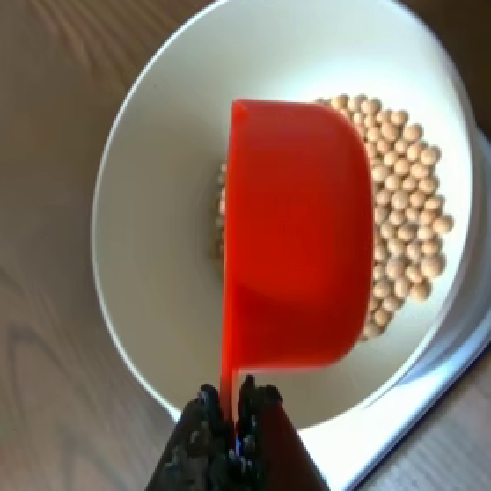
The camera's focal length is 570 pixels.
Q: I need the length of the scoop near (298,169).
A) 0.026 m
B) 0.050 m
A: B
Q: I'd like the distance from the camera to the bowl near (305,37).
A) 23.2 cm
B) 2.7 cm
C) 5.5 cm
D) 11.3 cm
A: A
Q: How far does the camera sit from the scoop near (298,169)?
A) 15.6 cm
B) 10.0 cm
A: B
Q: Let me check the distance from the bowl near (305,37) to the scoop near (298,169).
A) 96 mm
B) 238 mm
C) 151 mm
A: C
